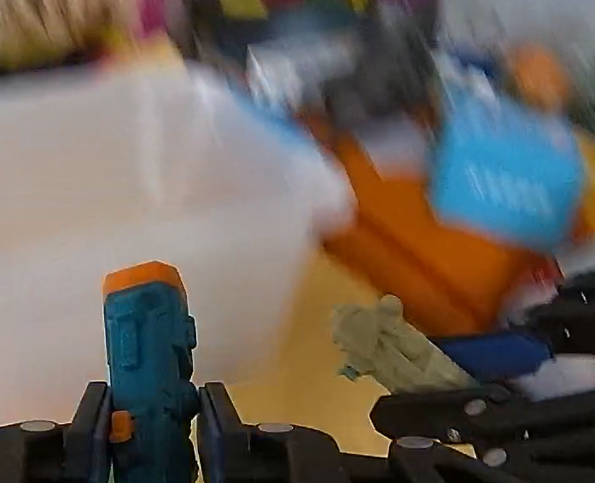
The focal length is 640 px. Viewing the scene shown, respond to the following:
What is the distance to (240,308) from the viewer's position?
1.119 ft

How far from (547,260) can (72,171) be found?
32.2 cm

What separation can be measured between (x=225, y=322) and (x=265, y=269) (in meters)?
0.038

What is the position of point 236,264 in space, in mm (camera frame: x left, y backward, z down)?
(30, -315, 12)

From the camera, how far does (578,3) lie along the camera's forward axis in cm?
58.0

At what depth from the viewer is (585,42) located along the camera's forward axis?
0.473m

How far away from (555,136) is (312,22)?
0.296 meters

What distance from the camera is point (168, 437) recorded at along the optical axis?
0.124 m

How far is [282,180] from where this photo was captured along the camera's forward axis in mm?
361

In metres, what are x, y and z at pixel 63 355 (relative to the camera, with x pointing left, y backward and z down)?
(0.108, -0.280, 0.054)

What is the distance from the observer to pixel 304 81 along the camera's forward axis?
0.499 metres

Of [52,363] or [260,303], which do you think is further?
[260,303]

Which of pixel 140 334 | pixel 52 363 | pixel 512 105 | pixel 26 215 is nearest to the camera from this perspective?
pixel 140 334

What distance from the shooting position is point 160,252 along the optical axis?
0.853 feet

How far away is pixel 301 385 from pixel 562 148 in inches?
8.79

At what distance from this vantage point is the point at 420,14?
56.0 cm

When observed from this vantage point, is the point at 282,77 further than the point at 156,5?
No

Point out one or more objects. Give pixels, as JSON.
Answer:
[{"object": "white plastic bin", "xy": [53, 229]}]
